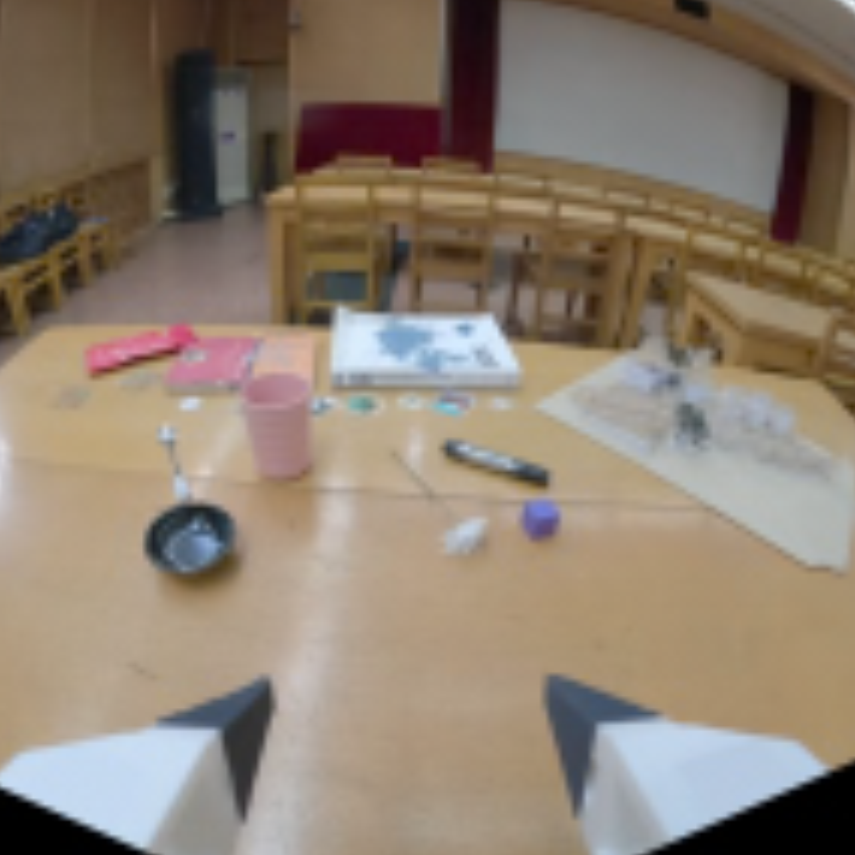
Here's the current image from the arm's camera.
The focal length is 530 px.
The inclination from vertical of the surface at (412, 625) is 90°.
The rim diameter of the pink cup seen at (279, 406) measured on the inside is 0.068 m.
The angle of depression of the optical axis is 34°.
